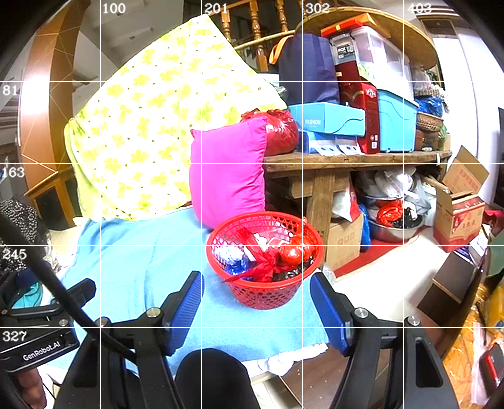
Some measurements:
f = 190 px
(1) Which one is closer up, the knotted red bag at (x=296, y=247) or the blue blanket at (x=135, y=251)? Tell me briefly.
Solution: Pretty sure it's the knotted red bag.
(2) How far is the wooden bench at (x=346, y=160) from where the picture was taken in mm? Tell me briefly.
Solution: About 621 millimeters.
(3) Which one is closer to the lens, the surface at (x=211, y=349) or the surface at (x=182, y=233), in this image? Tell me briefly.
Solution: That's the surface at (x=211, y=349).
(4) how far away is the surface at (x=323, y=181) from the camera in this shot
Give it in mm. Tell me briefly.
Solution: Looks like 661 millimeters.
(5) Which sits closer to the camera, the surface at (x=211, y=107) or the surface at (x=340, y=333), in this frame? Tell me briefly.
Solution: That would be the surface at (x=340, y=333).
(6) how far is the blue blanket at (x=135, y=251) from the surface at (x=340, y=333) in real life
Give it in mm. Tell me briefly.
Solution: roughly 759 millimeters
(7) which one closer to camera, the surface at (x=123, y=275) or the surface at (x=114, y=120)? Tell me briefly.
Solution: The surface at (x=123, y=275) is closest.
